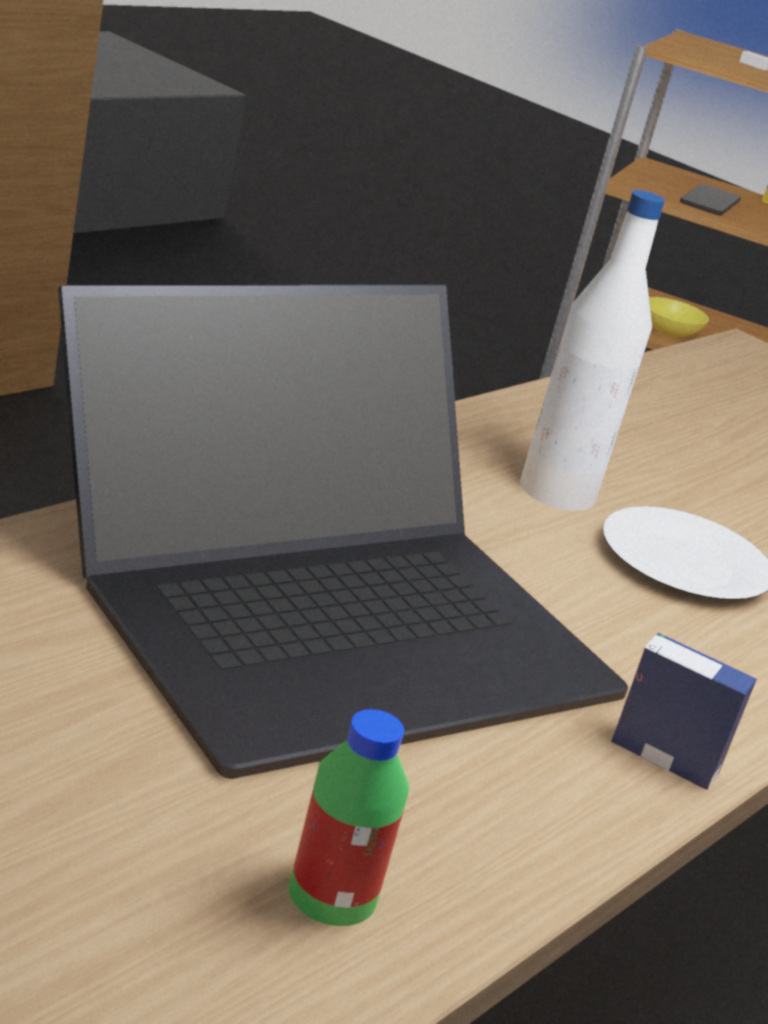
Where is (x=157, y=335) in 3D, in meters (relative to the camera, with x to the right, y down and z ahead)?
(-0.176, -0.137, 1.181)

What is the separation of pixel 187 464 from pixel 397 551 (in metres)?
0.202

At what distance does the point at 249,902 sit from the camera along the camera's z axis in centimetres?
89.6

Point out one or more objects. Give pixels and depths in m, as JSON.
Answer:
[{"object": "plate", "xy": [688, 552], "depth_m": 1.425}, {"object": "box", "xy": [683, 710], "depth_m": 1.087}]

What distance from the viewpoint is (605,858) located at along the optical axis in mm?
1005

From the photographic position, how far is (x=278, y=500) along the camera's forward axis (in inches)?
48.74

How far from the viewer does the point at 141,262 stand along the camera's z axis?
3.693m

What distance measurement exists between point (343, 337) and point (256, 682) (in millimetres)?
339

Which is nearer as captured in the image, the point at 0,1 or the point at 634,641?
the point at 634,641

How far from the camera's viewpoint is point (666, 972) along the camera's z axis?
1.899 meters

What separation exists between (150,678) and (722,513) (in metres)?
0.693

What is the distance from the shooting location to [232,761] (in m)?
0.989

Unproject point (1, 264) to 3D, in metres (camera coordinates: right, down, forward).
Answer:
(-0.689, -0.446, 2.744)

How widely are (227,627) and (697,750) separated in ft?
1.155

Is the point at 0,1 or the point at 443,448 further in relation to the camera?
the point at 0,1

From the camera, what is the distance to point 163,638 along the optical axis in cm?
109.5

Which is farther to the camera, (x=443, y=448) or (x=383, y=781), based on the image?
(x=443, y=448)

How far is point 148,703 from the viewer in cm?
104.3
